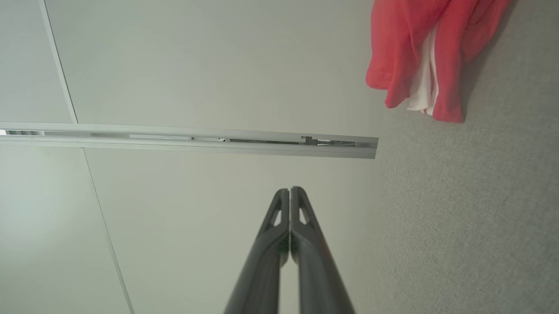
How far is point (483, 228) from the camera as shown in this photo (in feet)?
0.52

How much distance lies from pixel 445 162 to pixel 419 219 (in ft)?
0.22

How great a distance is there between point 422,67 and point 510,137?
12.1 cm

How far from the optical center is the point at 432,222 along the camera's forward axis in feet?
0.70

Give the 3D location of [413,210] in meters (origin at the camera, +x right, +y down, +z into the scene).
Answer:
(0.147, 0.058, 0.247)

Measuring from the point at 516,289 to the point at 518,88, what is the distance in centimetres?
12.8

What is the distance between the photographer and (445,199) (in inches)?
7.89

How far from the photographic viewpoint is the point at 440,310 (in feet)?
0.61

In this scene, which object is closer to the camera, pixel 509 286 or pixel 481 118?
pixel 509 286

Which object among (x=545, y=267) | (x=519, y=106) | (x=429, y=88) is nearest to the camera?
(x=545, y=267)

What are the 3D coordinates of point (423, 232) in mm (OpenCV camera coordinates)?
(145, 76, 226)

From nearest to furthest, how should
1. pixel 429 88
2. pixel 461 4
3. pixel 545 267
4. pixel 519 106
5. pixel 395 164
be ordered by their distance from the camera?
1. pixel 545 267
2. pixel 519 106
3. pixel 461 4
4. pixel 429 88
5. pixel 395 164

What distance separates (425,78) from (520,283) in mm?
193

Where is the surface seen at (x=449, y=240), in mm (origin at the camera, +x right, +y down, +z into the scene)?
(144, 70, 187)

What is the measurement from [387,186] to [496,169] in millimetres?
175

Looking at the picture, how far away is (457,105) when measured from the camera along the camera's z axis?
20.0 cm

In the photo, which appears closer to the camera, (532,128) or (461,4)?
(532,128)

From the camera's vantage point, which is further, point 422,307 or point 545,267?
point 422,307

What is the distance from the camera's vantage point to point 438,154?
0.716ft

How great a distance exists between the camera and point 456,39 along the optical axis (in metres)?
0.19

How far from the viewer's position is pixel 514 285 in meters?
0.13

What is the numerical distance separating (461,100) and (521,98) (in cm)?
5.4

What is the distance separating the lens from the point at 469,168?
0.18 meters
